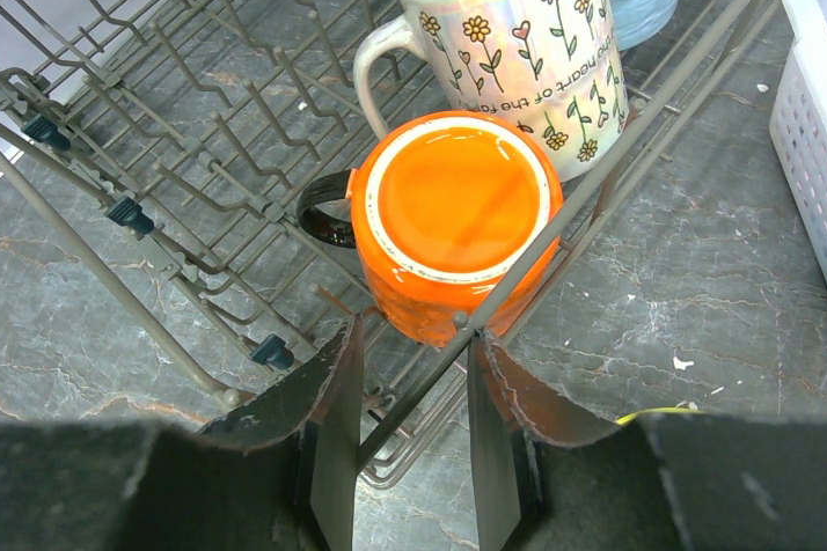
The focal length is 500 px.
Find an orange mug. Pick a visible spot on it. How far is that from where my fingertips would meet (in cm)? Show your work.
Where the fingertips would meet: at (415, 331), depth ≈ 15.0 cm
Orange mug: at (453, 189), depth ≈ 19.8 cm
Ahead = object depth − fingertip depth = 19.8 − 15.0 = 4.8 cm
Right of the fingertips ≈ 1.4 cm
Down from the fingertips ≈ -5.1 cm
Distance = √(ahead² + right² + down²) = √(4.8² + 1.4² + (-5.1)²) = 7.1 cm
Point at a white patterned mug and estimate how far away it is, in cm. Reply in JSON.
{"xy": [517, 50], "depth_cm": 21.3}
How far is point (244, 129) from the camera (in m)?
0.387
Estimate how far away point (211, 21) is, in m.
0.434
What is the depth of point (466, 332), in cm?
14.1
